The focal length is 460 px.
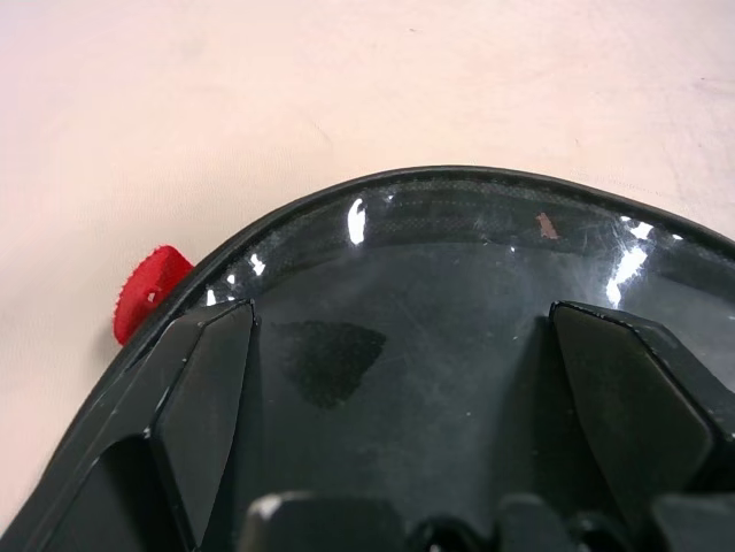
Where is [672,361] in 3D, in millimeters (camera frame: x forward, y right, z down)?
(67, 46, 13)

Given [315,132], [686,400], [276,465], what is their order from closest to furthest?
[686,400], [276,465], [315,132]

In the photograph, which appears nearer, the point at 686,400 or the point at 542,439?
the point at 686,400

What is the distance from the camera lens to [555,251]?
12.0 cm

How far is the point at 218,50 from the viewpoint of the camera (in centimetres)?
19.4

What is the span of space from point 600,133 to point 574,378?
110mm

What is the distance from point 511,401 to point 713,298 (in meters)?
0.063

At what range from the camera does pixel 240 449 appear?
0.090 m

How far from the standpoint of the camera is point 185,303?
0.104 metres

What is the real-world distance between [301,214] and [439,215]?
37 millimetres

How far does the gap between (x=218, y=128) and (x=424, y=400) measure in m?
0.124

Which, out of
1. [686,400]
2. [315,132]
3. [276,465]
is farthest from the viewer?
[315,132]

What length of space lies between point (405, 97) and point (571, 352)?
0.121 meters

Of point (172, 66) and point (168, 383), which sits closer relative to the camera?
point (168, 383)

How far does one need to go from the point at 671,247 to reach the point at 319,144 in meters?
0.113

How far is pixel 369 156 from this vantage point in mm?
157

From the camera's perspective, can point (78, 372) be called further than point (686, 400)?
Yes

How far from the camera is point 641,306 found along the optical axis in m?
0.111

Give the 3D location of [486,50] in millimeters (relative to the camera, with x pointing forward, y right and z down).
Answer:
(194, 51, -98)

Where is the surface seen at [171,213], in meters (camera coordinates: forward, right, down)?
(0.138, -0.060, -0.020)

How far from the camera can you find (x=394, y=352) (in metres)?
0.104

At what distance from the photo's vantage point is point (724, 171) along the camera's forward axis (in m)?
0.153

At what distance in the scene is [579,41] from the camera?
0.642ft
